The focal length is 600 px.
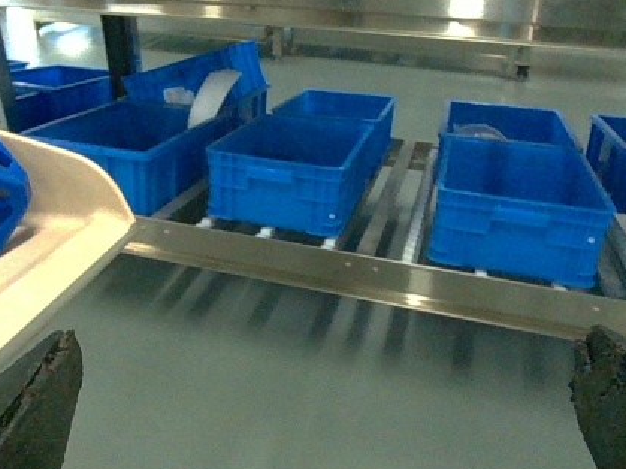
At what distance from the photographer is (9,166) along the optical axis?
268 mm

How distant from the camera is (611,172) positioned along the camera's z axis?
1662 millimetres

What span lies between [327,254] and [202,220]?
323 mm

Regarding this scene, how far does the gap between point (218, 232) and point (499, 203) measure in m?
0.570

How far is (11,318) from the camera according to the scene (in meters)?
0.226

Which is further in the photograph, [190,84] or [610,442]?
[190,84]

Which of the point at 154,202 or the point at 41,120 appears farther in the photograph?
the point at 41,120

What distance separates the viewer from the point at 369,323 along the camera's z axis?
1.575 metres

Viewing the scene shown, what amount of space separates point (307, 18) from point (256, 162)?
1.229 feet

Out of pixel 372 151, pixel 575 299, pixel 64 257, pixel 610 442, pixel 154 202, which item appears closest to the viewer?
pixel 610 442

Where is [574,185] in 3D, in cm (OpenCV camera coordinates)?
(61.8, -11.7, 146.7)

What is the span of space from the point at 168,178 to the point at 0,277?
1.159m

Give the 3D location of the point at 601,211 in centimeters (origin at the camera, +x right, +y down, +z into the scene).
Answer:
(51.8, -4.3, 112.0)

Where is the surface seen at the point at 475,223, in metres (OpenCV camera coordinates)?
(0.305, -0.022, 1.158)

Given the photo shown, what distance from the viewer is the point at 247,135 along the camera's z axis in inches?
60.82

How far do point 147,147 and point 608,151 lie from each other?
1.295 m

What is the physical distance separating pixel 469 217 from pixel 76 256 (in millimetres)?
992

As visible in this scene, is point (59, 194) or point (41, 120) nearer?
point (59, 194)

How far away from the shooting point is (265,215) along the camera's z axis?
4.348ft

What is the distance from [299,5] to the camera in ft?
3.225

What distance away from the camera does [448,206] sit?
1176mm

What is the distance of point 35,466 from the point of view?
0.270ft

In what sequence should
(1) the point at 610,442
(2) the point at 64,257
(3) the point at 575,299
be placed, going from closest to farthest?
1. (1) the point at 610,442
2. (2) the point at 64,257
3. (3) the point at 575,299
